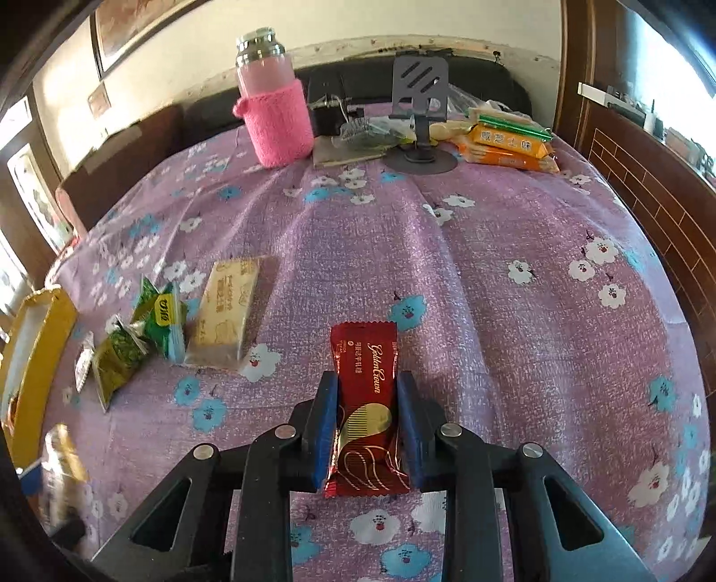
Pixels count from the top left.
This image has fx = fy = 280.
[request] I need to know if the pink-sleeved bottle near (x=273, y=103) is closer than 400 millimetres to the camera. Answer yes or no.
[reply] Yes.
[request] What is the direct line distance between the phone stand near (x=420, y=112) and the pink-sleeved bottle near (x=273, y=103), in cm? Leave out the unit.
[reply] 16.1
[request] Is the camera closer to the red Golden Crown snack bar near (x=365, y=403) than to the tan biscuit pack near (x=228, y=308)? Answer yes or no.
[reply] Yes.
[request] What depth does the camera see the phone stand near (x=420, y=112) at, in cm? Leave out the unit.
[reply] 22.4
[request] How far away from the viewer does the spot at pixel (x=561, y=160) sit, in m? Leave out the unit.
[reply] 0.242
